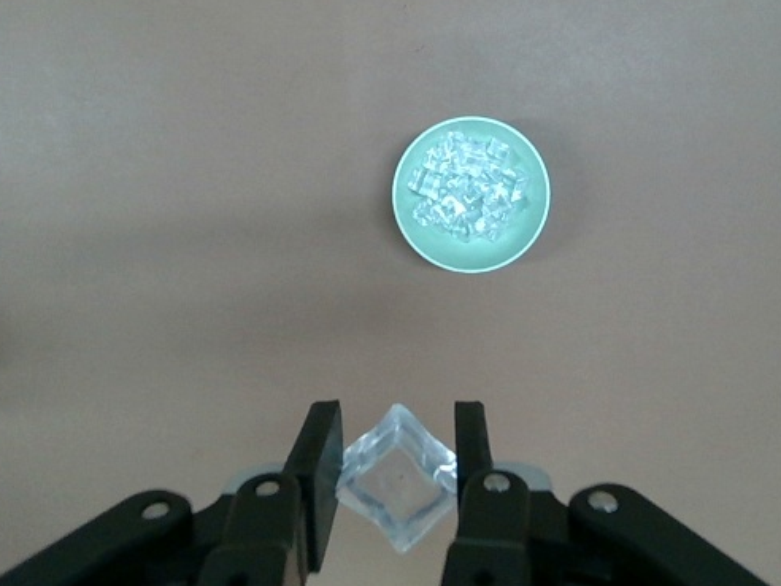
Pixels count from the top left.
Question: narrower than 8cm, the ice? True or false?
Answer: true

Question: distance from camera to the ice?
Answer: 18.4cm

